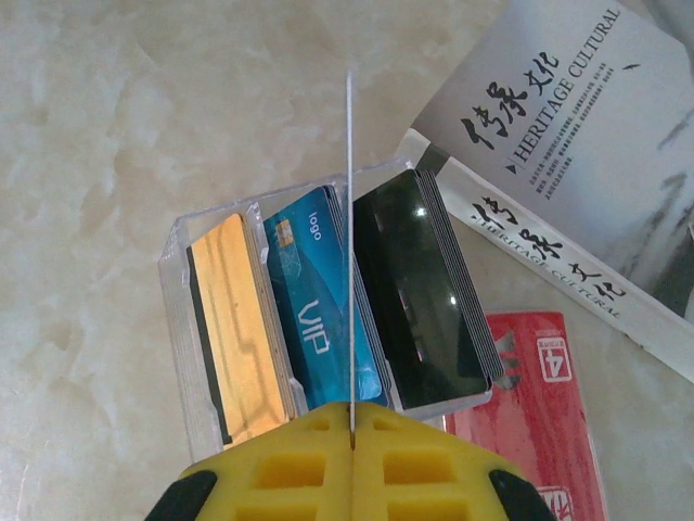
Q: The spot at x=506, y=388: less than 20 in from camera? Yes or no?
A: Yes
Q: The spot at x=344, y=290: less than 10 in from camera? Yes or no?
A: Yes
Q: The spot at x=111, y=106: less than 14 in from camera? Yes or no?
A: Yes
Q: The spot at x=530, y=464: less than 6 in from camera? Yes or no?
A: No
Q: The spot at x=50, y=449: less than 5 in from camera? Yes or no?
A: No
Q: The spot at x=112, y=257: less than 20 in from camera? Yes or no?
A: Yes
